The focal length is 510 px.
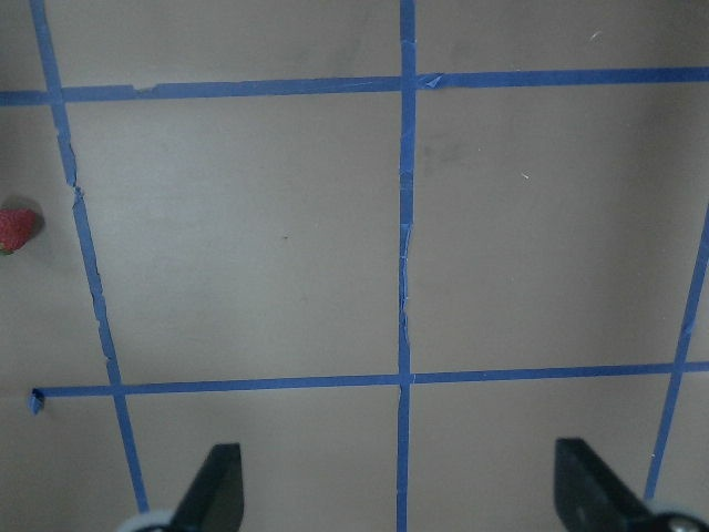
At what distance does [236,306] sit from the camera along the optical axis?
0.410m

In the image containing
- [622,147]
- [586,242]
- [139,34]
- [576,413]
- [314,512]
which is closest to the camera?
[139,34]

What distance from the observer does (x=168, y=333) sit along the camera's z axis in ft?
1.368

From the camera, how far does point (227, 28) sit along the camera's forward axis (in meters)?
0.340

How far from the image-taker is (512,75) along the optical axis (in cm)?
35.5

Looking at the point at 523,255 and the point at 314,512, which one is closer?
the point at 523,255

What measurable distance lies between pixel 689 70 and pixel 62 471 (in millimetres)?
602

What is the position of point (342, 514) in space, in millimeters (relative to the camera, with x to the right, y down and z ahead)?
(-13, 235, 489)

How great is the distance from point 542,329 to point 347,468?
21.4 cm

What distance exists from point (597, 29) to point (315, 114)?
0.200m

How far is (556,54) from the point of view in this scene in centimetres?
35.1

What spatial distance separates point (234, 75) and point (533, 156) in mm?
219

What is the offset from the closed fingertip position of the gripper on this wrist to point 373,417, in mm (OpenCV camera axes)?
(3, 73, 291)

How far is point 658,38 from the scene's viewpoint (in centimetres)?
34.9

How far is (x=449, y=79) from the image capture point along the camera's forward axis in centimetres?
35.5

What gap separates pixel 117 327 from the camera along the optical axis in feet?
1.357

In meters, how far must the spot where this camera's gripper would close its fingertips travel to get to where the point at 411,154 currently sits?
0.255

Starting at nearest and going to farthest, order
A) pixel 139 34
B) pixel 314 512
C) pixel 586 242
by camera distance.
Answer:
pixel 139 34, pixel 586 242, pixel 314 512

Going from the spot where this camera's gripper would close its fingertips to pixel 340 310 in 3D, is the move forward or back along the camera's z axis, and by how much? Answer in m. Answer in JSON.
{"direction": "forward", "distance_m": 0.254}

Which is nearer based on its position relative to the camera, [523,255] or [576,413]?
[523,255]

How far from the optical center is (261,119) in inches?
14.20

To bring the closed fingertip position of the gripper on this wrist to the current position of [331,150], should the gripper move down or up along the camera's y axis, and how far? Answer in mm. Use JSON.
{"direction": "up", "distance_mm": 142}

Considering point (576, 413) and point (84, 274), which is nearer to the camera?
point (84, 274)

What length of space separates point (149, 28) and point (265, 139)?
0.102 meters

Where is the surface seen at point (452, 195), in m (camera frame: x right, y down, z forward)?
(0.072, -0.054, 0.384)

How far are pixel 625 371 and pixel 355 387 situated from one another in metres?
0.232

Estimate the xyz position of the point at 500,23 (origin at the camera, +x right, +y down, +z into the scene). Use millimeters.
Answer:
(96, -163, 344)
